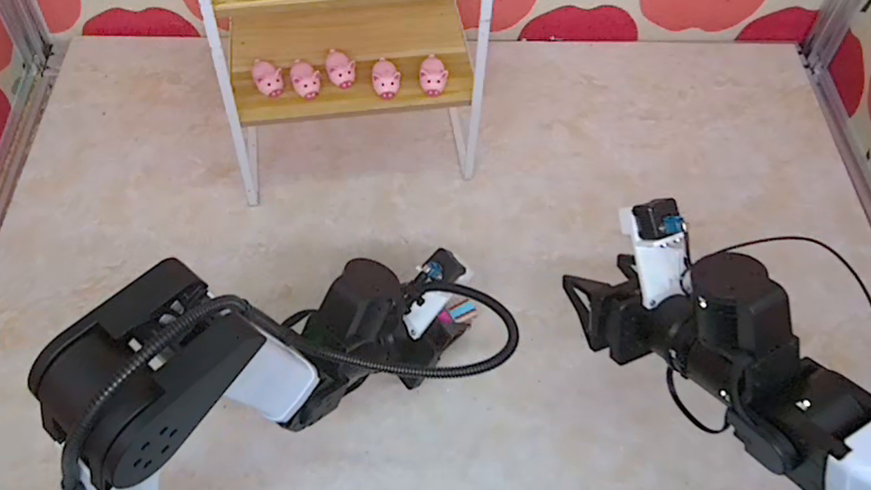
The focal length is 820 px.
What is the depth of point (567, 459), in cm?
85.1
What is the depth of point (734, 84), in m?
1.194
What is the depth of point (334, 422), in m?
0.880
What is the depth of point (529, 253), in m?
1.011
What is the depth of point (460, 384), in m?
0.907
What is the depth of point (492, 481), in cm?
84.3
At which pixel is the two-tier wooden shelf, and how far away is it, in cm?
(324, 5), 81.6 cm
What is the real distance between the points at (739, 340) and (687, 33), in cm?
74.0
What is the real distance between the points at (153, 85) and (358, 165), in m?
0.336
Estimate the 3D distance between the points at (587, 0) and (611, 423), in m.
0.610
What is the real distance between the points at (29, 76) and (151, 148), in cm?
28.6
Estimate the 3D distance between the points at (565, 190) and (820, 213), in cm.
32.1
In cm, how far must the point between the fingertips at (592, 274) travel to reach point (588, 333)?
8.4
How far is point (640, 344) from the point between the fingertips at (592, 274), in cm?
10.2
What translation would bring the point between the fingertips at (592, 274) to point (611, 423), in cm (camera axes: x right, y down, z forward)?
3.4, 17.0, 5.2
